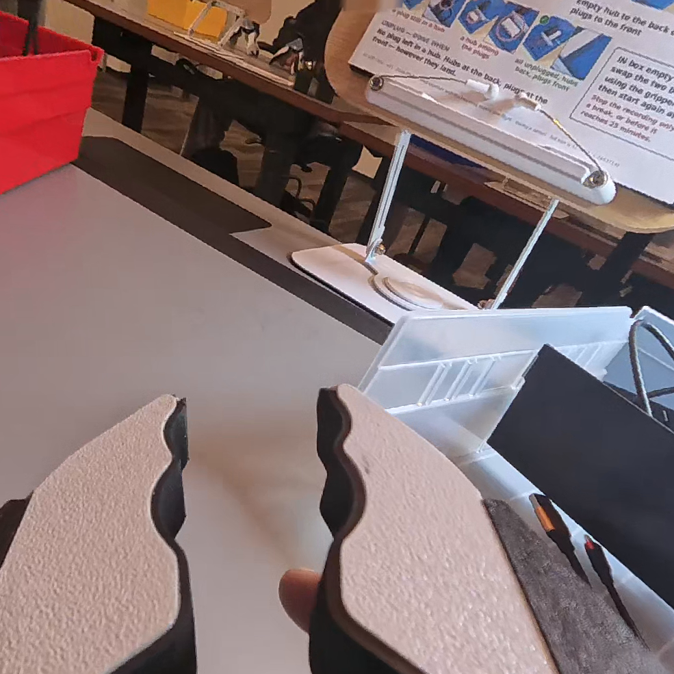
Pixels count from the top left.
Q1. Which is at less depth: the point at (18, 422) or the point at (139, 105)?
A1. the point at (18, 422)

Q2. Depth check: is the point at (549, 469) in front of the point at (407, 240) from the camera's point of view? Reply YES or NO.
A2. YES

Q3. Can you tell me which is farther away, the point at (627, 16) or the point at (527, 380)?
A3. the point at (627, 16)

Q4. Estimate how far the point at (18, 422) lies from the point at (549, 469) in the physical scene. I need it in mm.
A4. 300 millimetres

